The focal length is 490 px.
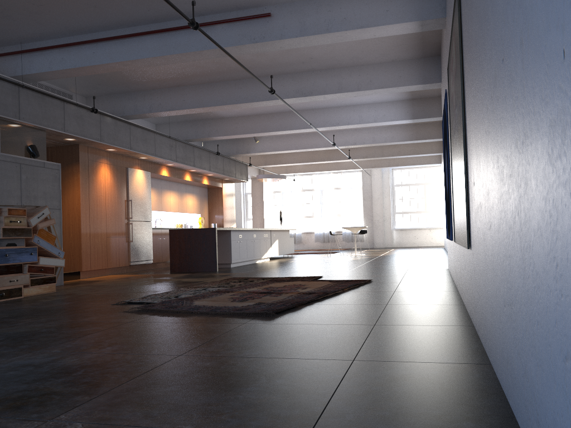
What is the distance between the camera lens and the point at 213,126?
13.4 m

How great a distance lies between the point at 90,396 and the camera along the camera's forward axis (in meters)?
2.35

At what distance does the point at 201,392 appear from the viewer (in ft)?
7.71

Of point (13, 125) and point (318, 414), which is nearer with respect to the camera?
point (318, 414)

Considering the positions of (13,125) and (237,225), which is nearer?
(13,125)

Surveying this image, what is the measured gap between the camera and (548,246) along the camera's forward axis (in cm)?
126

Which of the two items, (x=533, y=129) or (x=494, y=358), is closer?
(x=533, y=129)

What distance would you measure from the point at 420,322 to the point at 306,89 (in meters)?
6.83

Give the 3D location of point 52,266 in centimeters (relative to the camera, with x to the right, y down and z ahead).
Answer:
(-384, 63, 746)

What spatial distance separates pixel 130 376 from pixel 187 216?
44.5 feet

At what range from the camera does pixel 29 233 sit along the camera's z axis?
23.0 feet

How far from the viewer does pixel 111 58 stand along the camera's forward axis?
7.55 m

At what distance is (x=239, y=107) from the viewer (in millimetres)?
10389

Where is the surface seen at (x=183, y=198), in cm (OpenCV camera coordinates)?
(-379, -82, 1518)

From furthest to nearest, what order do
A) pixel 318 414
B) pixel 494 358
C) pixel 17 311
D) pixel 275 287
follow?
pixel 275 287 > pixel 17 311 > pixel 494 358 > pixel 318 414

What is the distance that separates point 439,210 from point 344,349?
21.0 meters

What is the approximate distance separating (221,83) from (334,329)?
25.2ft

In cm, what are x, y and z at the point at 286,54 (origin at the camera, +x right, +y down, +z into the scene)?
(-35, -304, 881)

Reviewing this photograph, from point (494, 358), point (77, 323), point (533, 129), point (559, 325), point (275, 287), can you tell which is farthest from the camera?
point (275, 287)

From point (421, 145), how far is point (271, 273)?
10.1 meters

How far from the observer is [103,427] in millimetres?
1955

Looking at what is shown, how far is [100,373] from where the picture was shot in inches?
109

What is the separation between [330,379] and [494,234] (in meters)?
1.07
